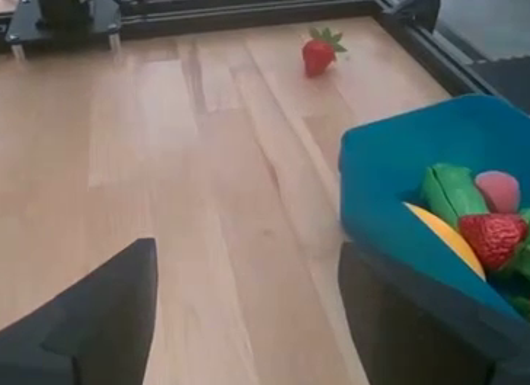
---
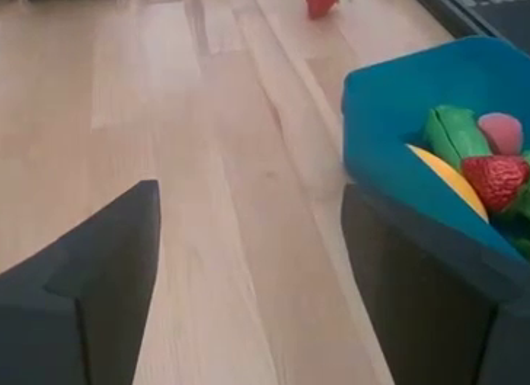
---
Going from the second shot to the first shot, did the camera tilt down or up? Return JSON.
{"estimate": "up"}
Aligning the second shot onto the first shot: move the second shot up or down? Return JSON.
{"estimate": "down"}
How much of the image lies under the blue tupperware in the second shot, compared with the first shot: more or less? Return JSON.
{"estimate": "more"}
